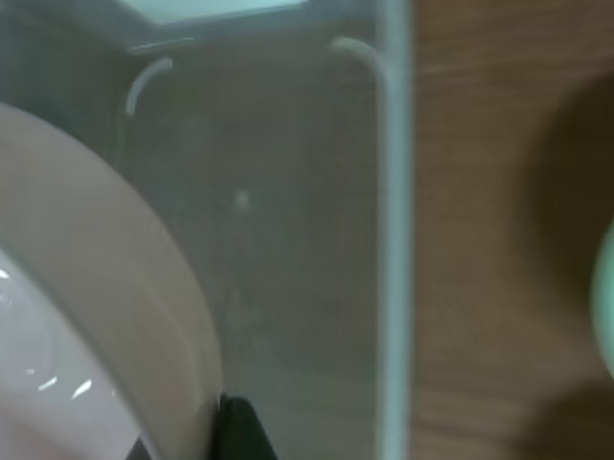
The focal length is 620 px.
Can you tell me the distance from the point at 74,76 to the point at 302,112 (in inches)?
4.76

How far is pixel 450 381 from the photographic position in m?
0.291

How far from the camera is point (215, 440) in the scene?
0.083 m

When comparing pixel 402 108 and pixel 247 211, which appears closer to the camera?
pixel 402 108

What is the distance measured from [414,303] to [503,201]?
0.059 metres

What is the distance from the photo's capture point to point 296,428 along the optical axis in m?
0.313

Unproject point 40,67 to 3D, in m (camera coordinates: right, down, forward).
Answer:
(-0.130, -0.080, 0.282)

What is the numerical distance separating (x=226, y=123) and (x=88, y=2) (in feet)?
0.307

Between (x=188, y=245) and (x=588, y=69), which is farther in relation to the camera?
(x=188, y=245)

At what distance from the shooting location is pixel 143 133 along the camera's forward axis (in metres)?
0.340

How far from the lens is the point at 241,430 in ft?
0.266

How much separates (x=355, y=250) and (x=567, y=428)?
0.112 meters

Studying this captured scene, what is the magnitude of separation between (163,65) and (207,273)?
0.391 feet

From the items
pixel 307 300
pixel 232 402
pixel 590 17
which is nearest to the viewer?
pixel 232 402

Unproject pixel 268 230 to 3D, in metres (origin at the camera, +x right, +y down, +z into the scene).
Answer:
(-0.021, 0.000, 0.317)

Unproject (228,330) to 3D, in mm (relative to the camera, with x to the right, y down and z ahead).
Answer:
(-42, 53, 325)

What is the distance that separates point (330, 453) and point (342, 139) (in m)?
0.152

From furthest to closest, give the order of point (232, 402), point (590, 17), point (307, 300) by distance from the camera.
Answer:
point (307, 300)
point (590, 17)
point (232, 402)

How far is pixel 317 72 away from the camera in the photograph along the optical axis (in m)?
0.309

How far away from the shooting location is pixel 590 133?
0.275 metres

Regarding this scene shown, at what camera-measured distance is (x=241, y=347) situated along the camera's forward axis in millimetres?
322

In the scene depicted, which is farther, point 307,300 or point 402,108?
point 307,300

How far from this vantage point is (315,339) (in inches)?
12.19
